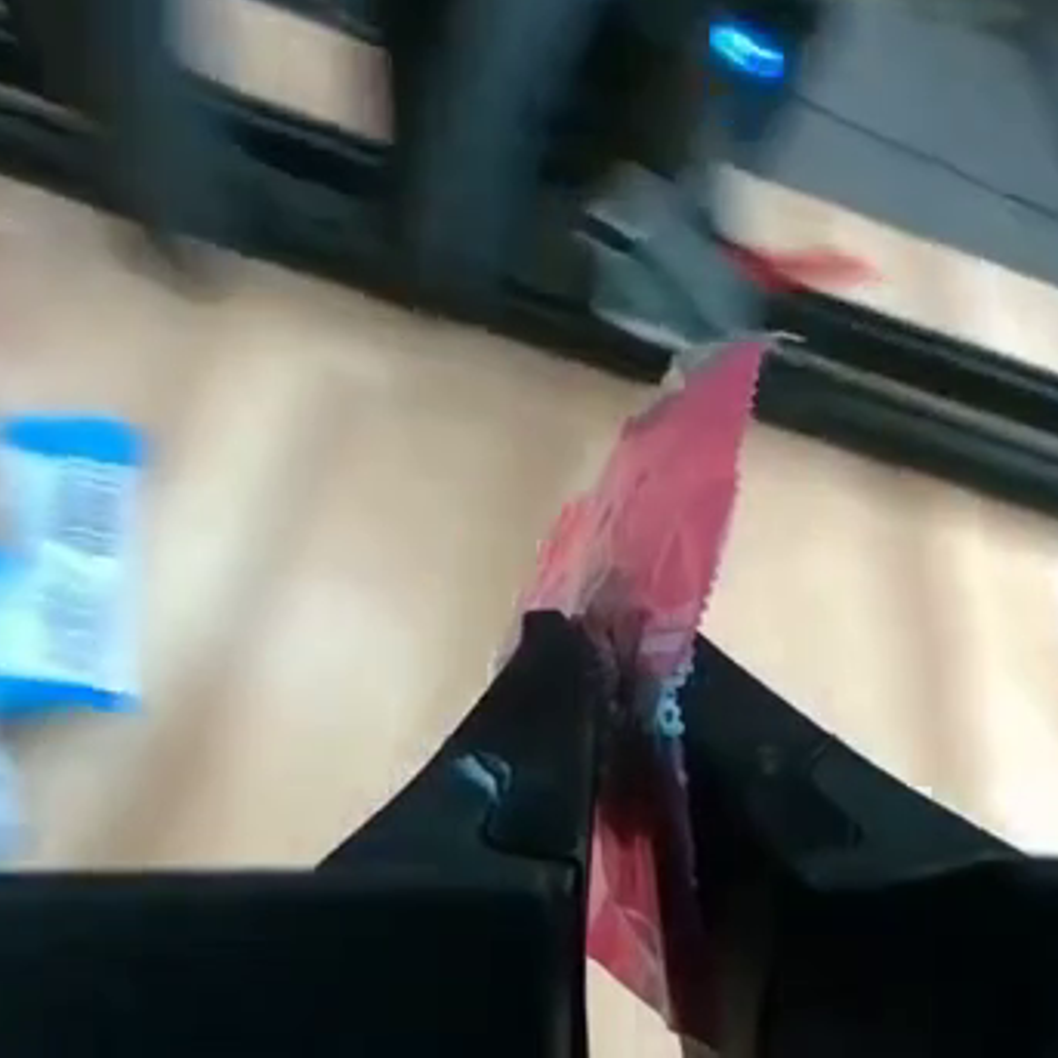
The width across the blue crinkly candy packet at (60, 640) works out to 3.3 centimetres.
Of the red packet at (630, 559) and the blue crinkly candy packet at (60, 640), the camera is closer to the red packet.
